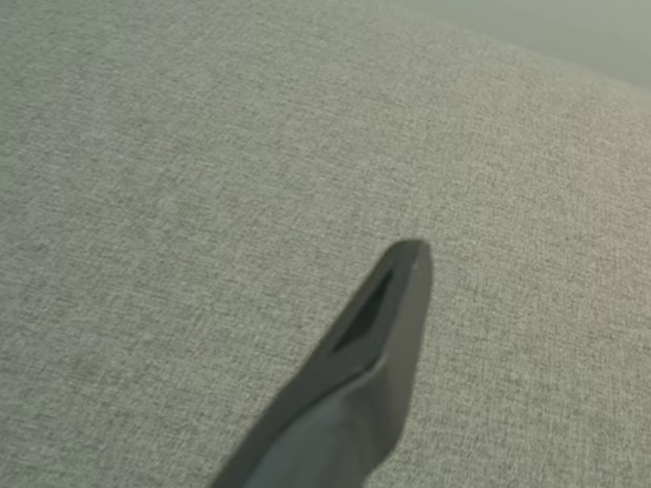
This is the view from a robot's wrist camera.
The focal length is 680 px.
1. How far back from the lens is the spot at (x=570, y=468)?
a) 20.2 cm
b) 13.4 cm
a
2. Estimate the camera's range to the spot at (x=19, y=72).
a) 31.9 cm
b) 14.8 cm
a
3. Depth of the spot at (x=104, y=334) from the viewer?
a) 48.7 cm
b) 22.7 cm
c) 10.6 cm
b
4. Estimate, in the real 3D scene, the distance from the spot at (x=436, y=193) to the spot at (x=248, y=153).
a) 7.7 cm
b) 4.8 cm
a
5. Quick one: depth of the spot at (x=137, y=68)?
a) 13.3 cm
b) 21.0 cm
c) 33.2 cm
c
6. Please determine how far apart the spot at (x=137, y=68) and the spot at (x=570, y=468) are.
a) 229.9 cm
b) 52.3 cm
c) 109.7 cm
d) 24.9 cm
d
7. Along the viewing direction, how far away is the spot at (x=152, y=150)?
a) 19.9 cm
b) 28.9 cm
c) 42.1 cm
b
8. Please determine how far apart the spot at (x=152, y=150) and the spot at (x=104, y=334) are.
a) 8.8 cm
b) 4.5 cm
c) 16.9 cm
a
